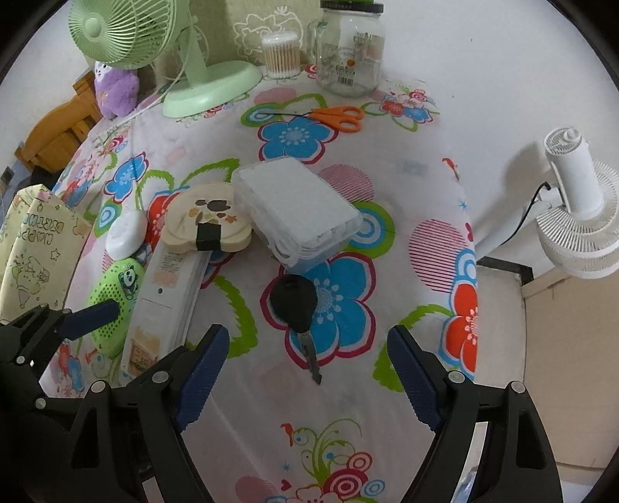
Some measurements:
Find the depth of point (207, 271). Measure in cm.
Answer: 17
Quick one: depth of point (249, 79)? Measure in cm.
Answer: 27
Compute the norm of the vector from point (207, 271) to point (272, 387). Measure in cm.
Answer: 10
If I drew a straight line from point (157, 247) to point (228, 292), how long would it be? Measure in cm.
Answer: 7
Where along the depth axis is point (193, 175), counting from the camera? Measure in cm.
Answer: 21
